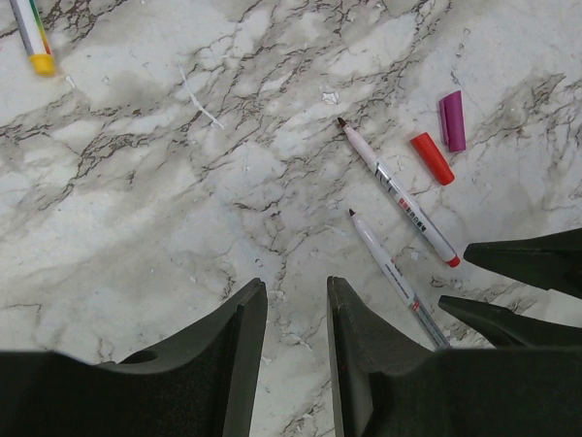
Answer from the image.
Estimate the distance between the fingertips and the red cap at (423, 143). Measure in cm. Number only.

16.0

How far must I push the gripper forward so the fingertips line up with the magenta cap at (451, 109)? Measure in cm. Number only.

15.7

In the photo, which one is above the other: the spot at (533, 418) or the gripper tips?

the gripper tips

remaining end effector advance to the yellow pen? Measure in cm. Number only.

11.6

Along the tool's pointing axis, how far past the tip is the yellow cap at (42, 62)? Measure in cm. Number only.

10.6

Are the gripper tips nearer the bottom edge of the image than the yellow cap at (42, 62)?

yes

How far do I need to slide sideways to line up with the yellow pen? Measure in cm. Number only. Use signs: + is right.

-12.9

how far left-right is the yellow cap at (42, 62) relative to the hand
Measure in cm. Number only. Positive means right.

-12.7

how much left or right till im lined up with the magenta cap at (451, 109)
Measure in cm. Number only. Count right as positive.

10.5

